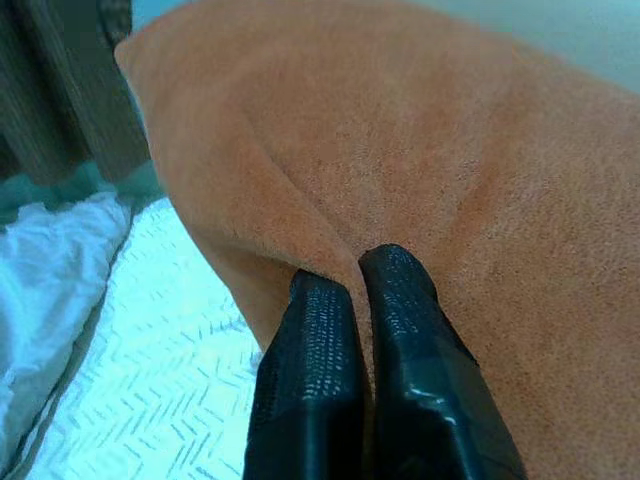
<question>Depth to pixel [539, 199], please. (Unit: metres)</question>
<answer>Estimated at 0.105 metres.</answer>
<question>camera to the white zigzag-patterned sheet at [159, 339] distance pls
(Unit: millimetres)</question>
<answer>The white zigzag-patterned sheet at [159, 339] sits about 523 millimetres away.</answer>
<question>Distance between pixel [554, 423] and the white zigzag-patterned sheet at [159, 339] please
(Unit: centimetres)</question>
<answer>approx 52.4 centimetres</answer>
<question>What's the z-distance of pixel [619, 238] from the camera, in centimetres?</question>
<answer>Pixel [619, 238] sits about 9.6 centimetres away.</answer>
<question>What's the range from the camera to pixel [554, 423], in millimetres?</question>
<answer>Pixel [554, 423] sits about 75 millimetres away.</answer>
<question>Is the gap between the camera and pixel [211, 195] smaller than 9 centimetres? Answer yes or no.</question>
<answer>no</answer>
